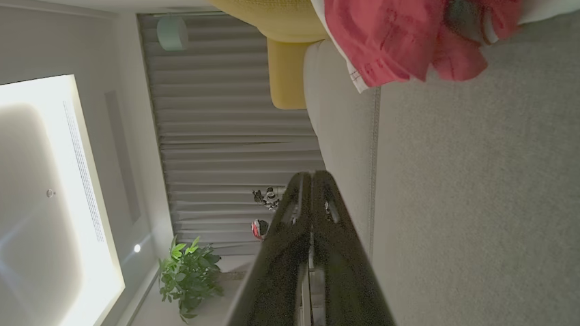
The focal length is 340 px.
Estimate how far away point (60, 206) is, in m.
2.66
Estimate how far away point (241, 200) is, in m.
4.26
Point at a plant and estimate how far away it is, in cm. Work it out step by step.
Location: (188, 269)
Edges: (162, 294), (214, 254)
Size in pixels = sqrt((214 - 162)^2 + (294 - 254)^2) = 66 px
Real size ≈ 66.9 cm
Depth = focal length * real size / size in pixels = 340 * 66.9 / 66 = 344.6 cm
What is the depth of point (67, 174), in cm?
276.3
